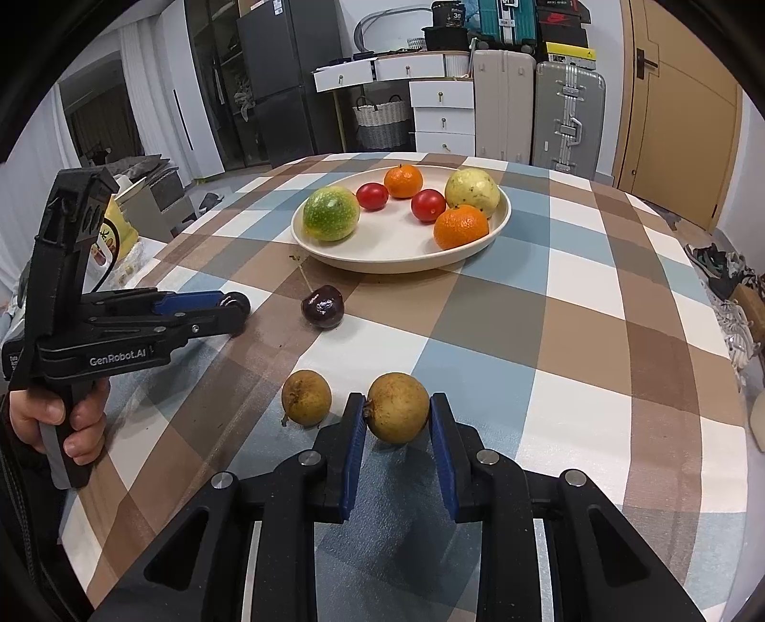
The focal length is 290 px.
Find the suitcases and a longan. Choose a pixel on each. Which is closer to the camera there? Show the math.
Suitcases: at (567, 115), depth ≈ 106.8 cm
Longan: at (398, 407), depth ≈ 11.4 cm
Comparison: 11.4 < 106.8
Answer: longan
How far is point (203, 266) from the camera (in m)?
0.28
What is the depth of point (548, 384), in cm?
15.5
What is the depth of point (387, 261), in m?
0.20
